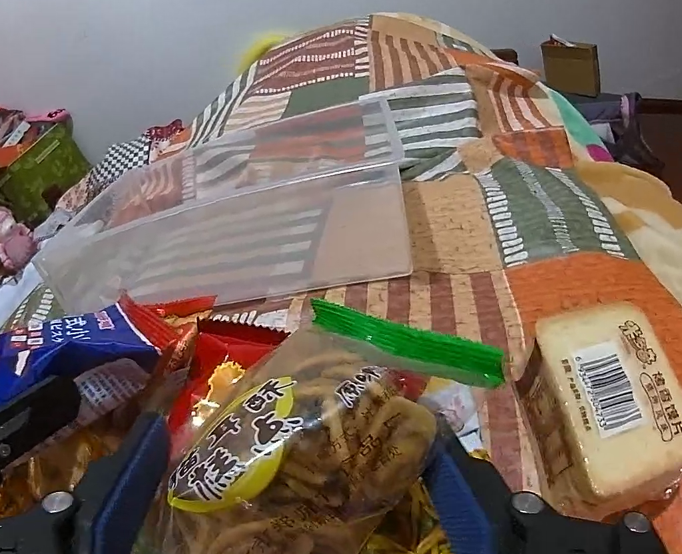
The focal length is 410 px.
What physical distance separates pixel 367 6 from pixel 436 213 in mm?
1387

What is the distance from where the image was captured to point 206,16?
1277mm

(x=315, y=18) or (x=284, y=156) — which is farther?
(x=315, y=18)

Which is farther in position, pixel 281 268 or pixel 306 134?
pixel 306 134

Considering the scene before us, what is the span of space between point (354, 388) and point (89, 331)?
0.110 m

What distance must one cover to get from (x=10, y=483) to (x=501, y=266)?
29.2 centimetres

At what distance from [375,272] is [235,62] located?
1513 mm

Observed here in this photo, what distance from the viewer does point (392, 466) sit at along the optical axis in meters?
0.088

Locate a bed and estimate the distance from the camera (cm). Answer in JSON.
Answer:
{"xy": [601, 289], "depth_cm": 19.0}

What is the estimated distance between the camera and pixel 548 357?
0.432 ft

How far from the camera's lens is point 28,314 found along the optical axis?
1.053 feet

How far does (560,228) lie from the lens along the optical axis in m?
0.232

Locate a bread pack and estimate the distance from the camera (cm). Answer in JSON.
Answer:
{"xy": [611, 403], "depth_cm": 11.2}

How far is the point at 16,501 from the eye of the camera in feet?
0.438

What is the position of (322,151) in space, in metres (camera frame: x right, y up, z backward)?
(-0.017, 0.126, -0.399)

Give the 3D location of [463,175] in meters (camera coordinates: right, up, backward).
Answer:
(0.099, 0.083, -0.316)

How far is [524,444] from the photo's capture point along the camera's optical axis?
0.142 metres

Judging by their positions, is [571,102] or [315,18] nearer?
[571,102]

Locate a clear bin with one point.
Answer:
[235, 236]

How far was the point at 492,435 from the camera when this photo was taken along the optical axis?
0.148 metres
